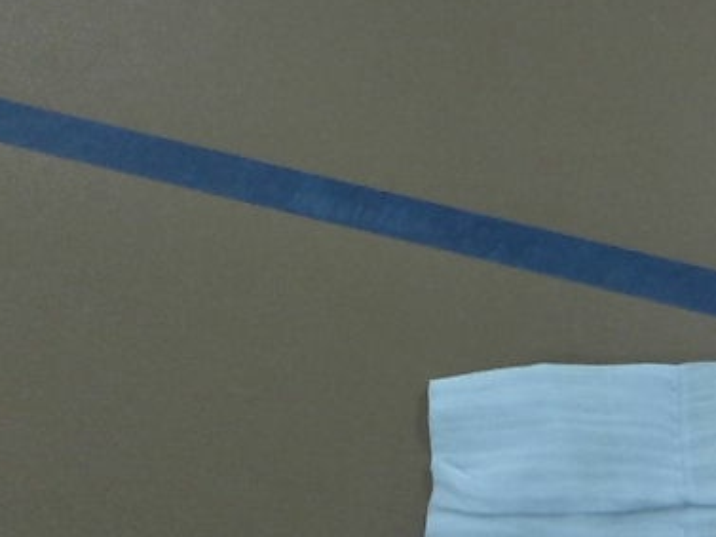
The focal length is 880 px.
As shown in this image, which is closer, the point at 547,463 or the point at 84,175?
the point at 547,463

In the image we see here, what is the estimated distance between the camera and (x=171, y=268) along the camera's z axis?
0.607 ft

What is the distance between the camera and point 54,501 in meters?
0.17

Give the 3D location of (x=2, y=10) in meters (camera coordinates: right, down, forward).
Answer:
(-0.081, -0.059, 0.209)

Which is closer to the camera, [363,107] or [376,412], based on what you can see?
[376,412]

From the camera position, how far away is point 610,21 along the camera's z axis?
0.20m

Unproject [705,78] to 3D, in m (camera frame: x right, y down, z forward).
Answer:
(0.078, -0.043, 0.192)

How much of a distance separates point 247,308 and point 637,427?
0.263 ft

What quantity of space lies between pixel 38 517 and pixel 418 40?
0.13 metres

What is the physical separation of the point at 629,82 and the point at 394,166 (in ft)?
0.18

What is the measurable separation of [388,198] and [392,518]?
65 millimetres

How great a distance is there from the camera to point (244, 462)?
0.17 metres

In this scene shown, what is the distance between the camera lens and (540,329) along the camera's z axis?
0.18 meters

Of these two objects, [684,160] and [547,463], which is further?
[684,160]

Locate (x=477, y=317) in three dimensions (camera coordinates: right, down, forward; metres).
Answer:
(0.024, 0.010, 0.177)

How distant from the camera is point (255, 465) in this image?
17.1 centimetres

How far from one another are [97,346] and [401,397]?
61 mm

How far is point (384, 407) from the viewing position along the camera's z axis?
0.17 meters

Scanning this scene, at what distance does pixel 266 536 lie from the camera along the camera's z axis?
166 millimetres

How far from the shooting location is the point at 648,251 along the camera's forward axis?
18.0cm

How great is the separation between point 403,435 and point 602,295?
0.05 metres
